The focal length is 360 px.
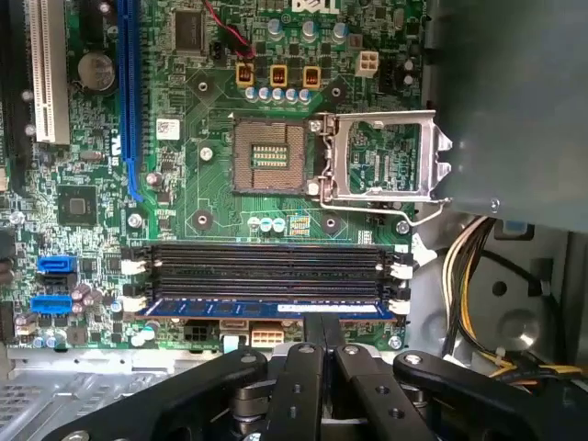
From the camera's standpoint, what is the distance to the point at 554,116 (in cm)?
11.8

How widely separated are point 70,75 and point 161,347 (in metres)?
0.165

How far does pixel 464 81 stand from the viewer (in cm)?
17.8

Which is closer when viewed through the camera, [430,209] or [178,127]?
[178,127]

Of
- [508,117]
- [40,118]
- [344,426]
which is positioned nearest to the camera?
[344,426]

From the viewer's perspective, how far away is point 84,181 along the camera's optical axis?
0.207 m

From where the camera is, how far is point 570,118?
0.112 meters

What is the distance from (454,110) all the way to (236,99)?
118 millimetres

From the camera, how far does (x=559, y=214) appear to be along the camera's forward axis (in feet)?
0.379

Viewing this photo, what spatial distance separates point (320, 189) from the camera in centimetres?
21.2

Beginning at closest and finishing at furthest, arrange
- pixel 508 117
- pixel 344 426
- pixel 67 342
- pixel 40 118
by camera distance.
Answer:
pixel 344 426 < pixel 508 117 < pixel 40 118 < pixel 67 342

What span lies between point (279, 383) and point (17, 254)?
19.8cm

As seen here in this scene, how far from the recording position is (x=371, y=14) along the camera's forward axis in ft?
0.662

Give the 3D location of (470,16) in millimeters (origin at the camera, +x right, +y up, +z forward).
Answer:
(85, 101, 174)

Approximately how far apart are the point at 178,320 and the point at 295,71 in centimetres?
15.7

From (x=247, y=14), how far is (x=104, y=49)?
8.1 centimetres

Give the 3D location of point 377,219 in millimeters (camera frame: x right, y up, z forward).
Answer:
(47, 3, 206)

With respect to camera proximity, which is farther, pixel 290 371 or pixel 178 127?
pixel 178 127

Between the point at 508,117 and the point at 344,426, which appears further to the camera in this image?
the point at 508,117

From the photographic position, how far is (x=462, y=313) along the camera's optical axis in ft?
0.751

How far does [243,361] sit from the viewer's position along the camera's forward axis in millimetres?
109

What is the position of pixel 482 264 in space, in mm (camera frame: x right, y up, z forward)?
(121, -25, 233)

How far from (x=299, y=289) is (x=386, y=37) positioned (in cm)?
15.3
